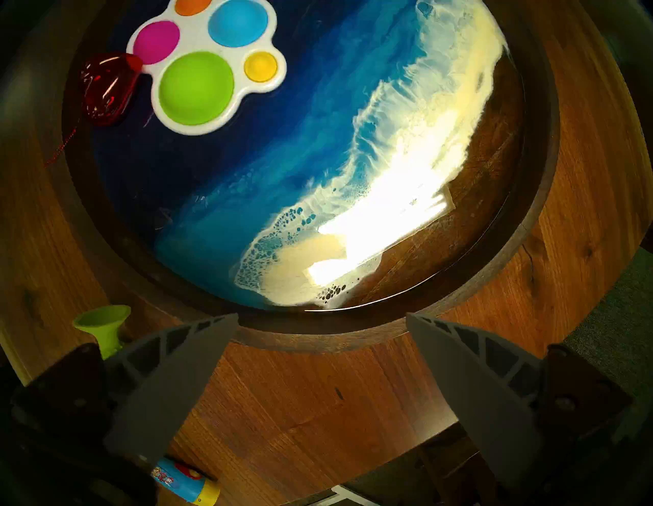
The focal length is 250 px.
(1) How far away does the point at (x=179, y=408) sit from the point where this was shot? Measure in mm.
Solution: 71 millimeters
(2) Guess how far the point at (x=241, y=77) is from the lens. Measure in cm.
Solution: 17.1 centimeters
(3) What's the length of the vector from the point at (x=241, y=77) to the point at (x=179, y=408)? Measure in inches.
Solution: 8.2 inches
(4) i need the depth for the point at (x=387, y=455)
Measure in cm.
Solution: 26.8 centimeters
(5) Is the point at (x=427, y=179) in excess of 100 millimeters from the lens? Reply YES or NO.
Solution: YES
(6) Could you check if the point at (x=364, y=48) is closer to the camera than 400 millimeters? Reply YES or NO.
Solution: YES
